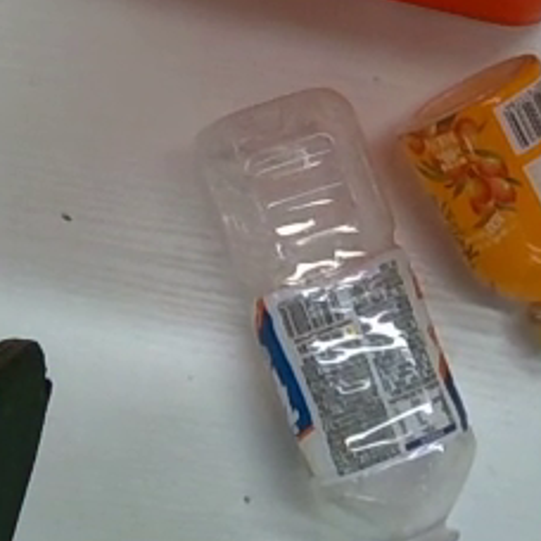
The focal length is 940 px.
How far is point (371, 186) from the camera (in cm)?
35.4
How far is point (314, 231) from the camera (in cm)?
34.0
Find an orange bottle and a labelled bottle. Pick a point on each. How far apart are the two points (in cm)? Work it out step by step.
Orange bottle: pixel (504, 164), depth ≈ 34.4 cm
Labelled bottle: pixel (352, 347), depth ≈ 33.2 cm
Gap in the image plane ≈ 8.7 cm
Depth gap = 34.4 - 33.2 = 1.2 cm
Total distance = √(gap in the image plane² + depth gap²) = √(8.7² + 1.2²) = 8.8 cm
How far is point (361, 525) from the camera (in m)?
0.35
